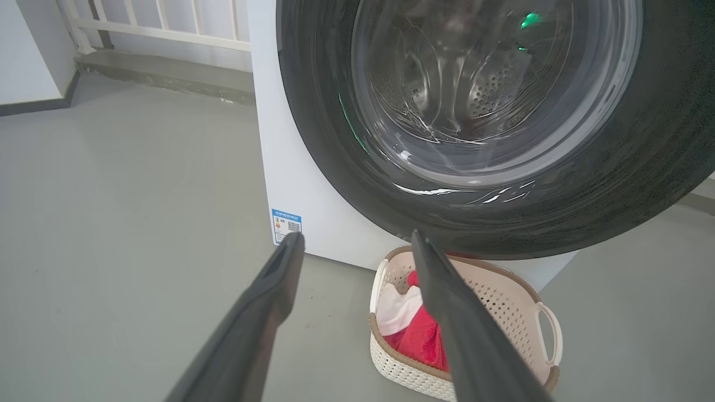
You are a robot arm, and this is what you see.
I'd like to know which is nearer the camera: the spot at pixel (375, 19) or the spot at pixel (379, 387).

The spot at pixel (375, 19)

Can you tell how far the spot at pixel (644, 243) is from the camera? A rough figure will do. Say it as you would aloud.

Ninety-six centimetres

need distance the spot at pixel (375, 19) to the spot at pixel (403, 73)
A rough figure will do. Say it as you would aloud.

Eight centimetres

